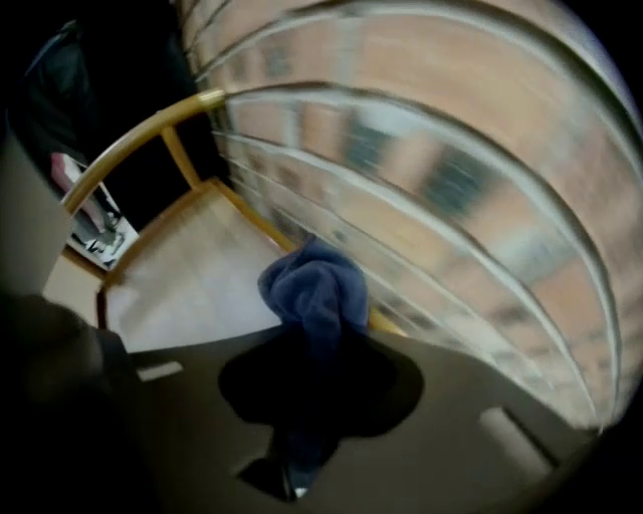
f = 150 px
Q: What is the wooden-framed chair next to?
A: The chair is next to a brick wall with curved metal bars in front of it.
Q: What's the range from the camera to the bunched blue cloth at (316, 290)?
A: roughly 103 mm
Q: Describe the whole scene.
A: A wide, distorted view shows a bunched blue cloth near the gripper, in front of a chair with a light wooden frame and a pale seat. Behind it are curved metal bars and a brick wall with reddish and dark bricks. The edges of the view are dark, and some dark shapes are visible at the upper left.
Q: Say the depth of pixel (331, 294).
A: roughly 101 mm
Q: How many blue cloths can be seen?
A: There is one blue cloth.
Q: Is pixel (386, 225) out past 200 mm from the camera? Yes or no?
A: no
